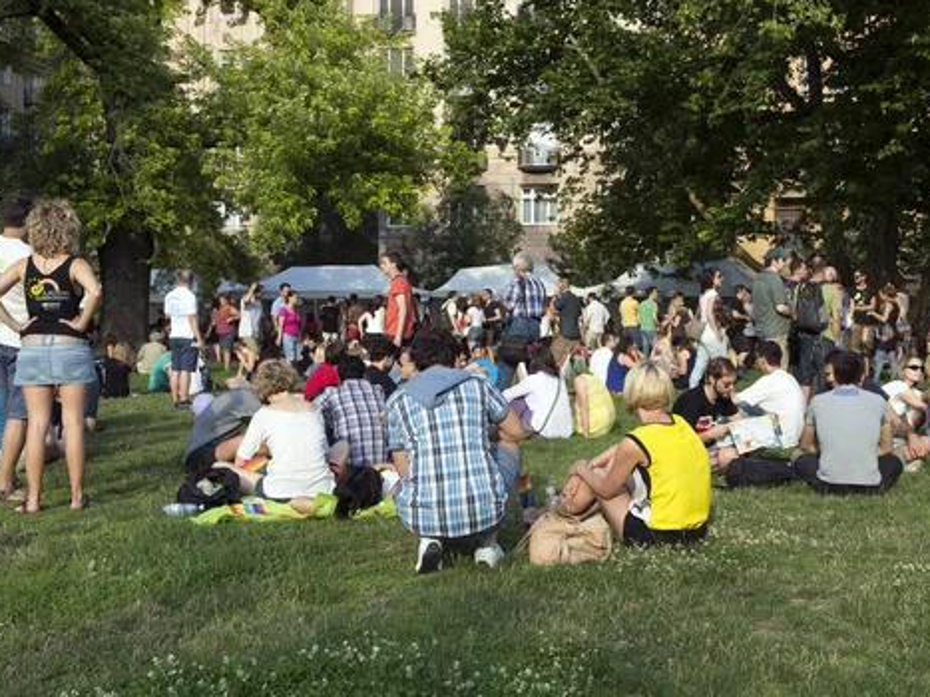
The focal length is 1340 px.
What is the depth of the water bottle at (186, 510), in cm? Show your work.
Edges: (162, 508), (203, 511)
Physical size ≈ 26.9 cm
Size in the image = √((203 - 162)² + (511 - 508)²) = 41 px
Depth = focal length × physical size / size in the image = 1340 × 26.9 / 41 = 879.2 cm
